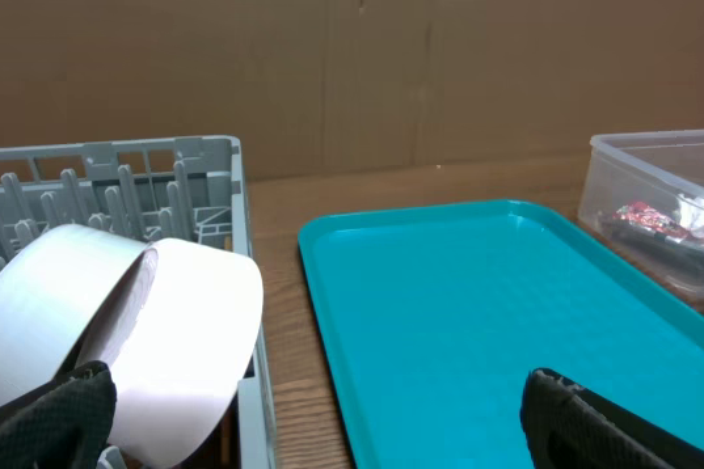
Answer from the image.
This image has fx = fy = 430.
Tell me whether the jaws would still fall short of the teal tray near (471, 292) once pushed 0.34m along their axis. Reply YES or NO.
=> NO.
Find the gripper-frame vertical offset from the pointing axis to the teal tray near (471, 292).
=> 0.144m down.
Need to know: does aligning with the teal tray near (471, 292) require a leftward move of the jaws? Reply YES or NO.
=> NO.
